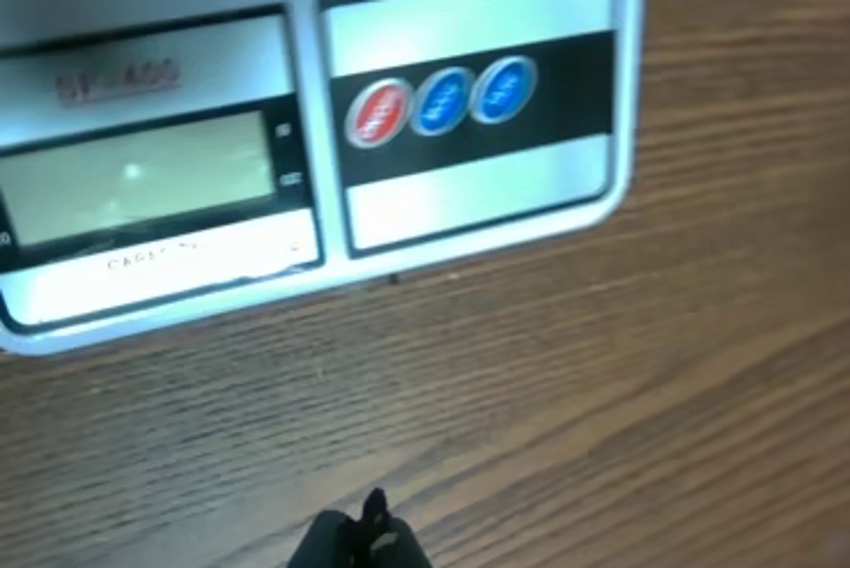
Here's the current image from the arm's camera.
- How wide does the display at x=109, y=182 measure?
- 1.7 cm
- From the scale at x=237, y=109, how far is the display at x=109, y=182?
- 2.9 cm
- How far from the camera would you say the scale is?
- 14.7 cm
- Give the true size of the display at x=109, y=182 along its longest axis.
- 5.1 cm
